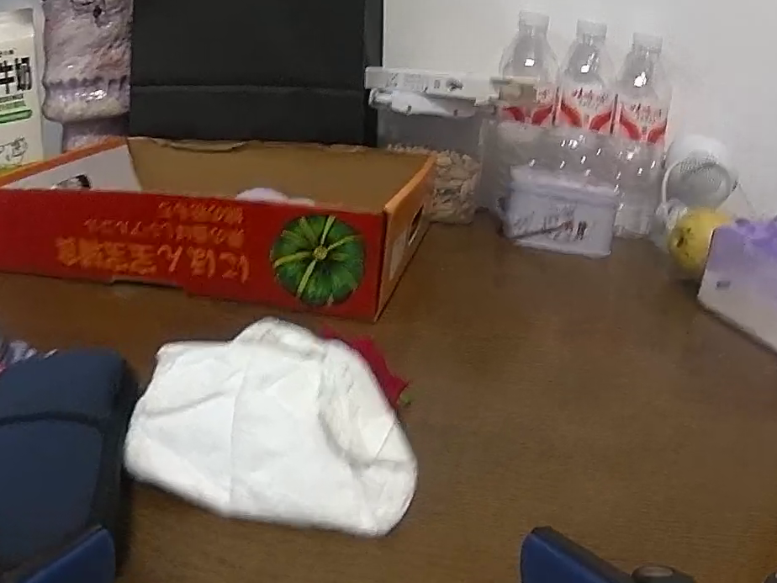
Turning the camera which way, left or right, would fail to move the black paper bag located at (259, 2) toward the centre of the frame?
Right.
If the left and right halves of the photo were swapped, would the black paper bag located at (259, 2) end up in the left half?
No.
